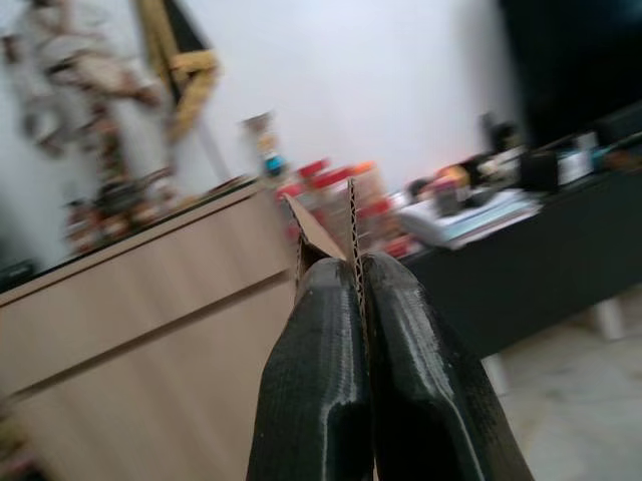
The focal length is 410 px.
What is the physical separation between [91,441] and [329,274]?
94.8 centimetres

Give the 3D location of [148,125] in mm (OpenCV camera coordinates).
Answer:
(-434, -286, 1024)

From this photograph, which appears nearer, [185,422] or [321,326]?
[321,326]

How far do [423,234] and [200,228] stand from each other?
1.898 ft

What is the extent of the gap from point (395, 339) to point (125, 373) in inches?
33.91

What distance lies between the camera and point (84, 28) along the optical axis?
3.093 ft

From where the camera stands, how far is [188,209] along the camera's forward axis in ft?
2.51

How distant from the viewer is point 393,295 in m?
0.07

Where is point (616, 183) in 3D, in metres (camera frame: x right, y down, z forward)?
(0.722, -0.136, 0.989)

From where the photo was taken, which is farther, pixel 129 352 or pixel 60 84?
pixel 60 84

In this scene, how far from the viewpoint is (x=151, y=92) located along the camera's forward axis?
1.02 meters

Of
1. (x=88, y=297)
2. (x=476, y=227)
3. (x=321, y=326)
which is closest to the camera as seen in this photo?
(x=321, y=326)

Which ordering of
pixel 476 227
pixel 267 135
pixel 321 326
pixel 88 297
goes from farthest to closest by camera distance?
pixel 267 135, pixel 476 227, pixel 88 297, pixel 321 326

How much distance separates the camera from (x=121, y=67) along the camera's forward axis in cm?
98.4

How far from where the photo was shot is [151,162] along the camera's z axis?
1.01 meters

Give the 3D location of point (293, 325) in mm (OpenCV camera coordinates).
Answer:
(-5, 15, 69)

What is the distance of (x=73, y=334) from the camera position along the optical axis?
768 mm

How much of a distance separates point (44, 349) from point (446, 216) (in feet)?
2.93

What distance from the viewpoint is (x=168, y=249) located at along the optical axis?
2.472 feet

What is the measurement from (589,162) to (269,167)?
876mm

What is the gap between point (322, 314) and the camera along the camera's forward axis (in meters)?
0.07

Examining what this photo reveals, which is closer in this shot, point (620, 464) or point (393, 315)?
point (393, 315)

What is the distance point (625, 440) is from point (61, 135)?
5.009 feet
